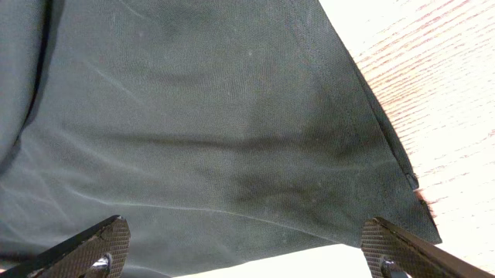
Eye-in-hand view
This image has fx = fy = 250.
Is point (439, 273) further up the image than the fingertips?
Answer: No.
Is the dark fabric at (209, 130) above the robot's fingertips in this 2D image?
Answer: Yes.
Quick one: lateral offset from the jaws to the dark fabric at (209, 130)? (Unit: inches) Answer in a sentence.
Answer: It's 1.2 inches left.
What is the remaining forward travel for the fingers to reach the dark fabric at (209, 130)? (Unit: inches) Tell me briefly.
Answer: 4.7 inches or so.
